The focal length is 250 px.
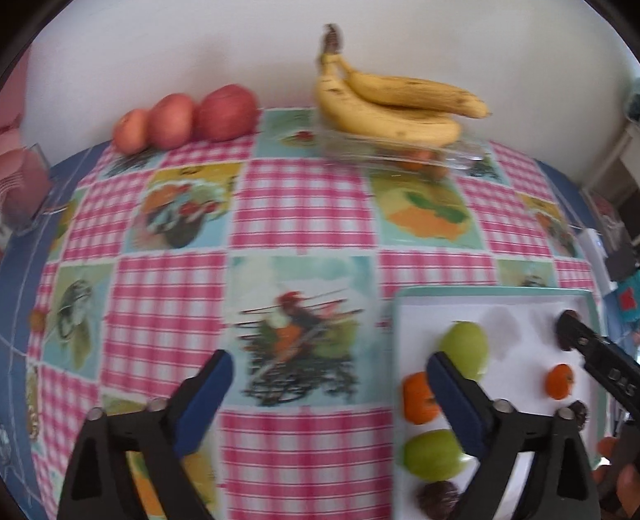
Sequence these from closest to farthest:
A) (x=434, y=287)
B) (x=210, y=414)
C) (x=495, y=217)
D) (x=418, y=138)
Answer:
(x=210, y=414) < (x=434, y=287) < (x=418, y=138) < (x=495, y=217)

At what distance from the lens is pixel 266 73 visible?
27.8 cm

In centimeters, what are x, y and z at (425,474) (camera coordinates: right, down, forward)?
(6.5, 13.1, 10.4)

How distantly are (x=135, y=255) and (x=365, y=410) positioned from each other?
0.238 metres

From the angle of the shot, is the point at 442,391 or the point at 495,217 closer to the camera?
the point at 442,391

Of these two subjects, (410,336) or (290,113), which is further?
(290,113)

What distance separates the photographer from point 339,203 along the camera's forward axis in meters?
0.226

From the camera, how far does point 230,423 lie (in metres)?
0.140

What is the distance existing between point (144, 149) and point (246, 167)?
0.190 meters

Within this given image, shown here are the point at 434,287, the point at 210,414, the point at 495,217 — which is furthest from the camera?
the point at 495,217

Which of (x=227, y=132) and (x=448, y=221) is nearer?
(x=448, y=221)

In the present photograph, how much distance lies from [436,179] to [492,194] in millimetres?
93

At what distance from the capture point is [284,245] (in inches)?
8.00

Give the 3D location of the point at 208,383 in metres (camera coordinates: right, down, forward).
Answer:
(-0.043, 0.046, 0.082)

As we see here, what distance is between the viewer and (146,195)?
0.225m

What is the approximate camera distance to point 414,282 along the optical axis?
7.71 inches

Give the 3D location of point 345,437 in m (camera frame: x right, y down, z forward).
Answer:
(0.017, 0.120, 0.140)

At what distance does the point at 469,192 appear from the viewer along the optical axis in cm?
25.9

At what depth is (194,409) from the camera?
0.068 metres

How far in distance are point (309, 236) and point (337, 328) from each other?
0.256 feet

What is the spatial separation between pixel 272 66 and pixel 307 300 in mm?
316

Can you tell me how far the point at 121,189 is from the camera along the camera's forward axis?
23.2 cm
